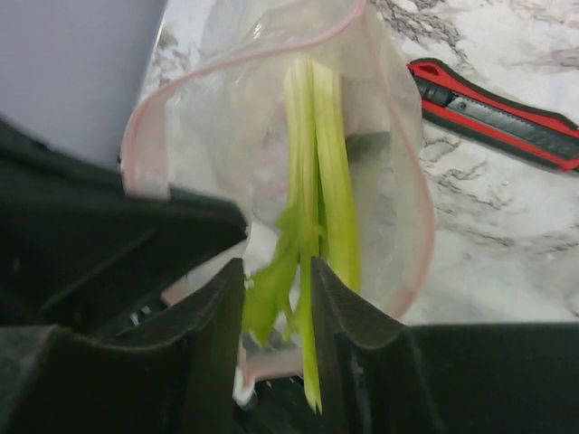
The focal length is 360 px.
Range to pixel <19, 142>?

Looks like 12.3 cm.

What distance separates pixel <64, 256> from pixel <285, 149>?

Roughly 25.0 cm in a straight line.

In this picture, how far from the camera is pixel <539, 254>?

I'd estimate 24.1 cm.

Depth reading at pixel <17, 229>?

It's roughly 11.5 cm from the lens.

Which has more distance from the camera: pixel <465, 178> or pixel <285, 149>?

Probably pixel <285, 149>.

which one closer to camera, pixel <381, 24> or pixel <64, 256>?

Pixel <64, 256> is the nearer one.

